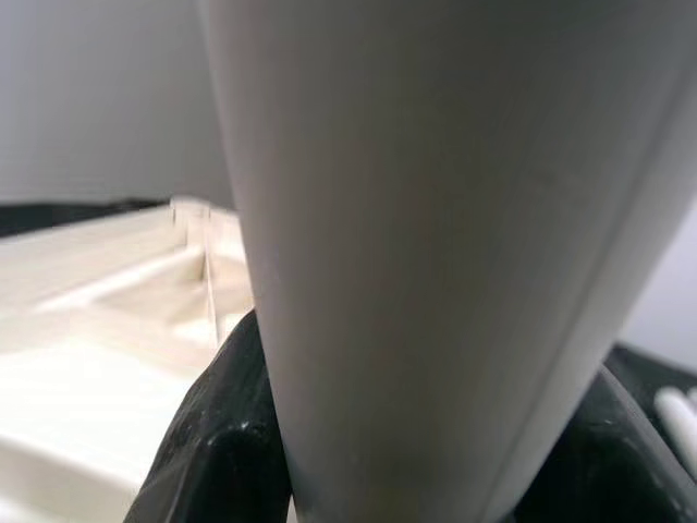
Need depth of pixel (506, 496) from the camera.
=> 2.4 inches
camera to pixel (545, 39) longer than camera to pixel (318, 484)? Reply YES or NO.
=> NO
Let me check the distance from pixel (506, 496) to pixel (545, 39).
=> 2.3 inches
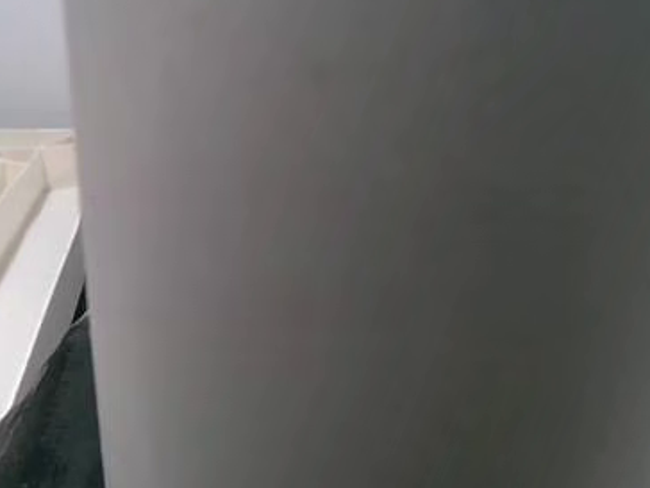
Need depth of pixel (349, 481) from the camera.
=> 2.3 inches
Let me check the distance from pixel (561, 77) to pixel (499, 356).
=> 0.8 inches
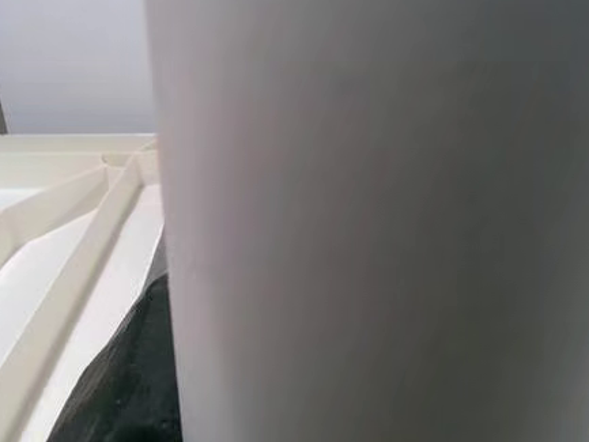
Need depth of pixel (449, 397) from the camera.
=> 2.2 inches
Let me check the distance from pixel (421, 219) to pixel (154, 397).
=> 1.4 inches
